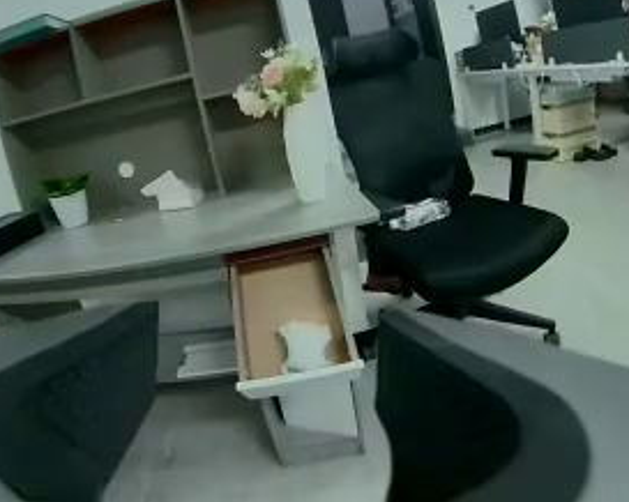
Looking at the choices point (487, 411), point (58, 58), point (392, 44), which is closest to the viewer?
point (487, 411)

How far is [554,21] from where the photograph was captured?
194.3cm

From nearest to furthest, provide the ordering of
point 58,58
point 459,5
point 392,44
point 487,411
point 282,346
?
1. point 487,411
2. point 282,346
3. point 58,58
4. point 392,44
5. point 459,5

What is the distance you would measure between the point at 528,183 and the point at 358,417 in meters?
2.083

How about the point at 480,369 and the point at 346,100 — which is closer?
the point at 480,369

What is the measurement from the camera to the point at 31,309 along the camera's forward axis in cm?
80.3

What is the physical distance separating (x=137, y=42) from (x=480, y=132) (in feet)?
11.742

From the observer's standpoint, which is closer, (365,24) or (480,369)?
(480,369)

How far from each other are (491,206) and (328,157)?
585 mm

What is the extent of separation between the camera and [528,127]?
3.304 meters

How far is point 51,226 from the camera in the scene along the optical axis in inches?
34.23

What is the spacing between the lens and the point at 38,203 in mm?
875

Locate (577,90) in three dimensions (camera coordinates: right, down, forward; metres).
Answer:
(2.010, -1.035, 2.146)

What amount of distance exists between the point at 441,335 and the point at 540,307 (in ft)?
4.795

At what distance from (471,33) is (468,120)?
904 millimetres

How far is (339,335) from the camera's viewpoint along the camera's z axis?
2.059 feet

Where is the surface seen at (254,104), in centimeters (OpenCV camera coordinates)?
(-11.0, -26.9, 60.2)

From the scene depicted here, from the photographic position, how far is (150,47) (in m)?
0.779

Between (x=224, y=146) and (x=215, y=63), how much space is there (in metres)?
0.239

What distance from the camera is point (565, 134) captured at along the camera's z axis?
228.9 cm

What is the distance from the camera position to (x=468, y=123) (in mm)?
3390

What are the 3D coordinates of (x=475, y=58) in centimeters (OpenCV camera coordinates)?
(157.6, -168.6, 281.5)
